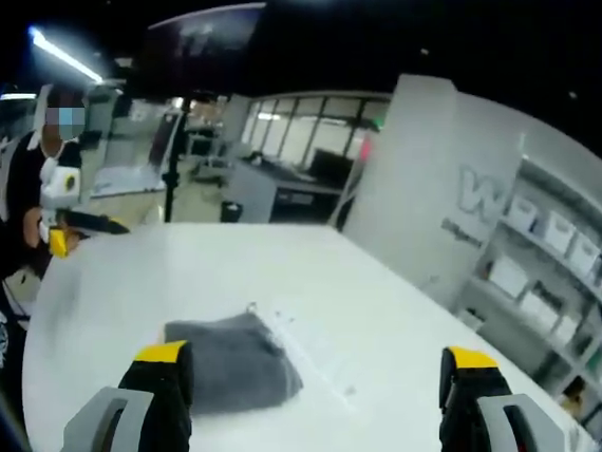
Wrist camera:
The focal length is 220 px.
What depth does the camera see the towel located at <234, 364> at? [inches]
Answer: 9.9 inches.
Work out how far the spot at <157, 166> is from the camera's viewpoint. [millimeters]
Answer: 632 millimeters, roughly.
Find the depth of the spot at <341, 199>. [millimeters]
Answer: I'd say 2812 millimeters.
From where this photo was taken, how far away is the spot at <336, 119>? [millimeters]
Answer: 3869 millimeters.
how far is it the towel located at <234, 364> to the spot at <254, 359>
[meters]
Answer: Looks like 0.031 meters.
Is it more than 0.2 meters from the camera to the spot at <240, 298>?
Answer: yes
